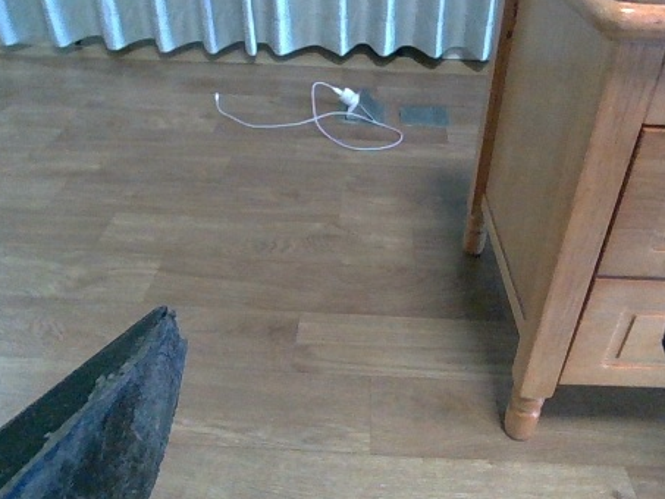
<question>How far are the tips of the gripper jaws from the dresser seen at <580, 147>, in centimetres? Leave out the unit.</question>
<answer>41.1</answer>
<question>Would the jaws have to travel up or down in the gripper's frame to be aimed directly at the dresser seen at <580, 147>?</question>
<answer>down</answer>
